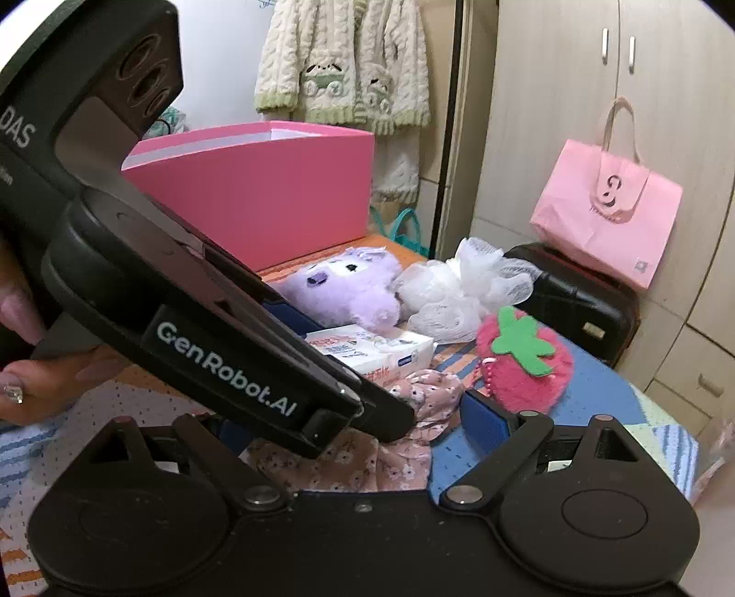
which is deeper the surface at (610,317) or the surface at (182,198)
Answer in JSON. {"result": "surface at (610,317)"}
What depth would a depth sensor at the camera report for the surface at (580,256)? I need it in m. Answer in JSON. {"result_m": 0.633}
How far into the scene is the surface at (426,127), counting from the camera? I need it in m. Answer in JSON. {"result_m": 1.057}
